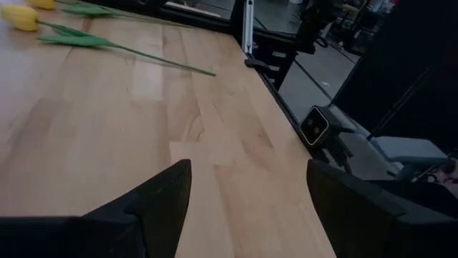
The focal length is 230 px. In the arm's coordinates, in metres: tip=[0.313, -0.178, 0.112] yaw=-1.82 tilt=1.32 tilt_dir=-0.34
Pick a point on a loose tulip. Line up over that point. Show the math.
Loose tulip: at (17, 16)
Spot straight below the gripper: below the picture
Offset right in the picture ≈ -0.313 m
Offset up in the picture ≈ 0.292 m
Picture right, in the arm's axes = (cos(yaw), sin(yaw)) = (cos(-1.82), sin(-1.82)) = (-0.247, -0.969)
Picture up, in the arm's axes = (-sin(yaw), cos(yaw)) = (0.969, -0.247)
Move = offset right × picture right + offset up × picture up = -0.313 × (-0.247, -0.969) + 0.292 × (0.969, -0.247) = (0.360, 0.231) m
Target = tip + move = (0.313, -0.178) + (0.360, 0.231) = (0.673, 0.053) m
Length of the move = √(0.360² + 0.231²) = 0.428 m
Lined up before the move (within 0.02 m)? 0.428 ≥ 0.02, so no
